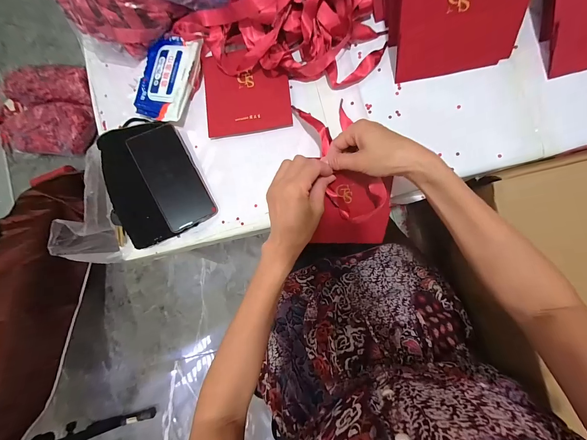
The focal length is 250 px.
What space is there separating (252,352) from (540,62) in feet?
1.80

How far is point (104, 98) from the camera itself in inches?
18.16

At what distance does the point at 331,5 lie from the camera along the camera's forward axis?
1.194ft

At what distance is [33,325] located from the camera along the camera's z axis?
1140 mm

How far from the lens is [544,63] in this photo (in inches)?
13.77

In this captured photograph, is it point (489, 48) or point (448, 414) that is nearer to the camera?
point (448, 414)

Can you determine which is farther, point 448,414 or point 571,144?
point 571,144

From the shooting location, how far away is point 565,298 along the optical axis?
257mm

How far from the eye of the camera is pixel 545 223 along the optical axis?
0.50m

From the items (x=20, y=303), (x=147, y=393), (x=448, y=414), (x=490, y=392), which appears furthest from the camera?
(x=147, y=393)

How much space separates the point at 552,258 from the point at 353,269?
1.245 feet

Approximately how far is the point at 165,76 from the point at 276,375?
0.55 metres

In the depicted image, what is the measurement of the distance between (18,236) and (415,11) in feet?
5.32

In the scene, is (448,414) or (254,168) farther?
(254,168)

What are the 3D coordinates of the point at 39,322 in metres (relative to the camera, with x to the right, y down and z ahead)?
(-1.157, 0.465, 1.164)

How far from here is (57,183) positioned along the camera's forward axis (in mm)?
1162

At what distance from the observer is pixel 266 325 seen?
12.71 inches

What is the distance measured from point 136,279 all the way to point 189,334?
0.39 metres

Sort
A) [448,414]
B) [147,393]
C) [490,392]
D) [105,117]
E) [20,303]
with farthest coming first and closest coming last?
1. [147,393]
2. [20,303]
3. [105,117]
4. [490,392]
5. [448,414]

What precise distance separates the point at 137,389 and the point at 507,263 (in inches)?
65.22

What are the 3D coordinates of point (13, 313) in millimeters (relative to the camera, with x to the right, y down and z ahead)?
(-1185, 395, 1082)

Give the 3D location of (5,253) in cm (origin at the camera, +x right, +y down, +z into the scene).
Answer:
(-126.9, 14.5, 112.2)

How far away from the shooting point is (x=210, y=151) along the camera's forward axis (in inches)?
16.48
